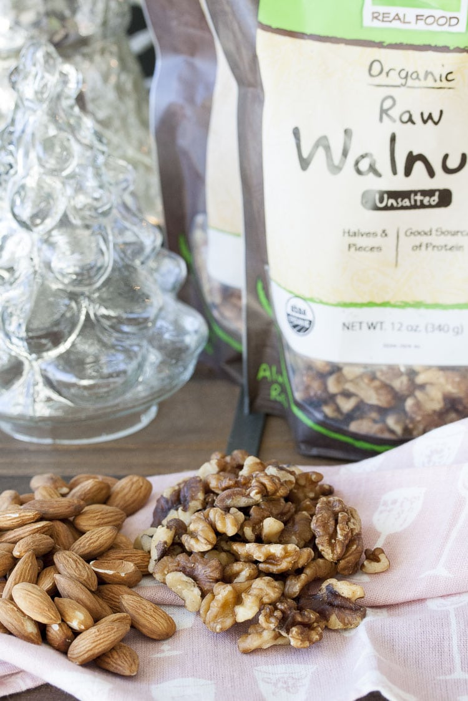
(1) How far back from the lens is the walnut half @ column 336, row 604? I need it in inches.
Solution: 16.3 inches
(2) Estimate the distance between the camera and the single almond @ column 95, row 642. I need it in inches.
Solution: 15.5 inches
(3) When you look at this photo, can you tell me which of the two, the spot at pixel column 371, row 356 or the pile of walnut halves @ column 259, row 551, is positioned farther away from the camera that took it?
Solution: the spot at pixel column 371, row 356
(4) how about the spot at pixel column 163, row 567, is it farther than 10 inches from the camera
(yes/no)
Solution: yes
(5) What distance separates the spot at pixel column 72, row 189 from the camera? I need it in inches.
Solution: 19.9 inches
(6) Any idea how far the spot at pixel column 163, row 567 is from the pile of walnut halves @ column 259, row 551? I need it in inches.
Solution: 1.5 inches
